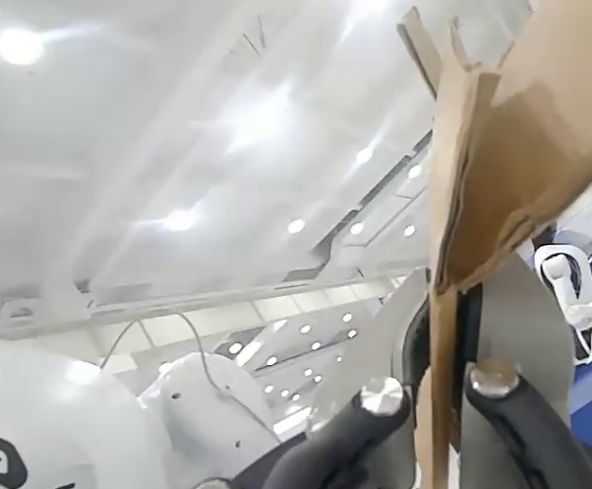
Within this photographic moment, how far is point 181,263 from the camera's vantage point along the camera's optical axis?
556.6 cm

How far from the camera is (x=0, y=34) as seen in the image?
3645mm

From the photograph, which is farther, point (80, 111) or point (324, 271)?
point (324, 271)

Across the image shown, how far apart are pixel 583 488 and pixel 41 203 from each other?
488.7 cm

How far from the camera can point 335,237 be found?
6.558 metres

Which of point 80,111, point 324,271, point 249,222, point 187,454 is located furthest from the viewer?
point 324,271

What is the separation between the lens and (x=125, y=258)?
205.97 inches

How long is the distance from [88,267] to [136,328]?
2.541 feet

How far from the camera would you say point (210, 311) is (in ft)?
19.493

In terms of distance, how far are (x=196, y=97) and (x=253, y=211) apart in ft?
4.887

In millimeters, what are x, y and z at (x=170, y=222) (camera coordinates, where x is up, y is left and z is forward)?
(235, 1180, 5176)

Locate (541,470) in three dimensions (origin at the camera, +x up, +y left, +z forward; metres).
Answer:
(-0.035, -0.038, 0.064)

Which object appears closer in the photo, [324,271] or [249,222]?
[249,222]

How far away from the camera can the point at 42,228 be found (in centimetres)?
460.5

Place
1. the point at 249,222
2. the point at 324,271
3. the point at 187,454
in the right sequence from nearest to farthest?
the point at 187,454, the point at 249,222, the point at 324,271

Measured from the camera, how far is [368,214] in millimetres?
6355

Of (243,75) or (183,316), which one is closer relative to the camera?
(243,75)

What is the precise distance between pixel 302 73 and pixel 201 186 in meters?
1.490

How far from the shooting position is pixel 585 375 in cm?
125.4

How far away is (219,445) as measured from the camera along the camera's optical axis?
0.457 meters

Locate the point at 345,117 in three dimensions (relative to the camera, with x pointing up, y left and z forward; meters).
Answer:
(1.414, -0.597, 5.219)

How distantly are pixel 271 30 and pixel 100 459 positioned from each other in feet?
14.721

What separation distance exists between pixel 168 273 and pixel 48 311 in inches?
46.64
